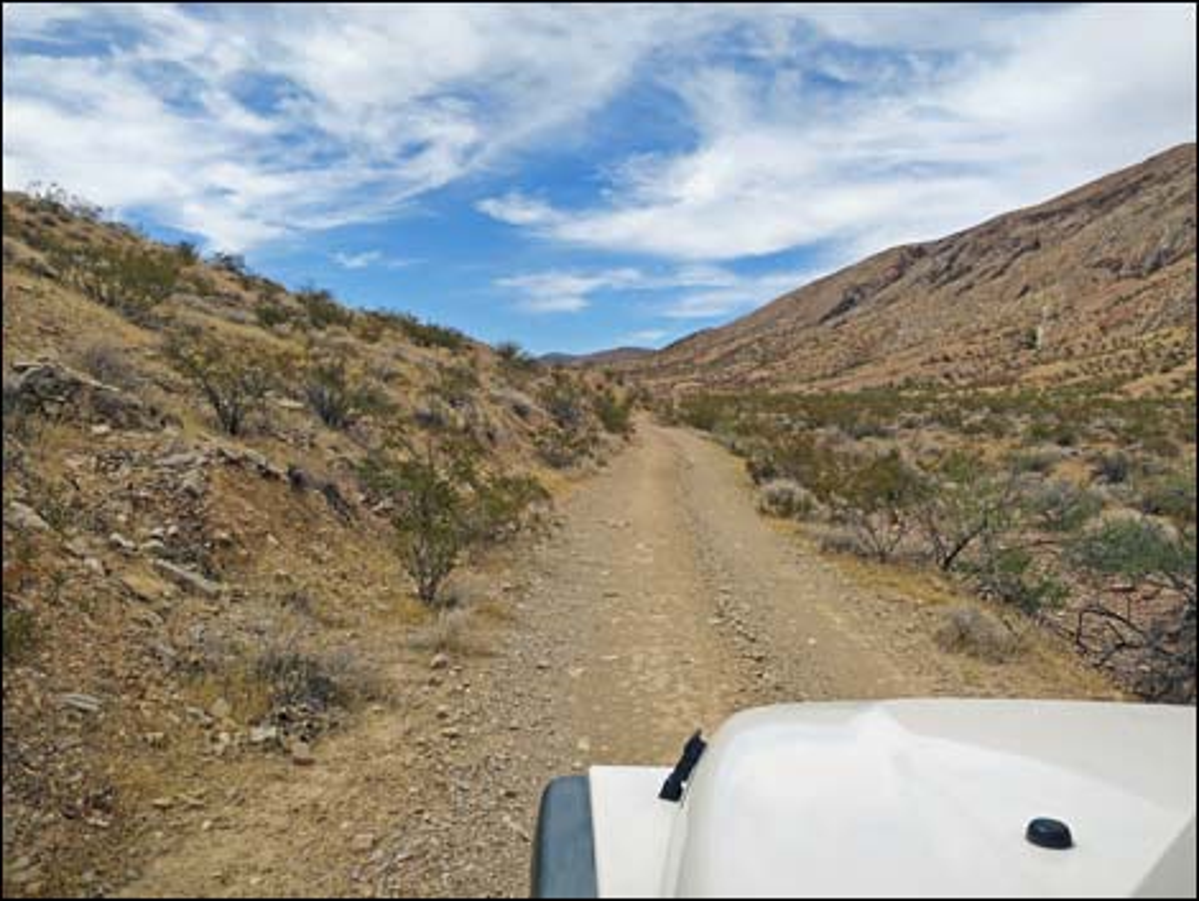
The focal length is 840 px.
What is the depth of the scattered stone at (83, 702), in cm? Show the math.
Opposite edges: (59, 698), (101, 705)
Real size ≈ 22.4 cm
Apparent size = sqrt((101 - 59)^2 + (705 - 698)^2) = 43 px
Depth = focal length * real size / apparent size = 840 * 22.4 / 43 = 437.6 cm
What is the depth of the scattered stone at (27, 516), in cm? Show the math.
Opposite edges: (3, 510), (51, 529)
Real size ≈ 34.6 cm
Apparent size = sqrt((51 - 3)^2 + (529 - 510)^2) = 52 px
Depth = focal length * real size / apparent size = 840 * 34.6 / 52 = 558.9 cm
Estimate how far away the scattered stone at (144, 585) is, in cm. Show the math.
Opposite edges: (119, 578), (167, 594)
Real size ≈ 35.4 cm
Apparent size = sqrt((167 - 119)^2 + (594 - 578)^2) = 51 px
Depth = focal length * real size / apparent size = 840 * 35.4 / 51 = 583.1 cm
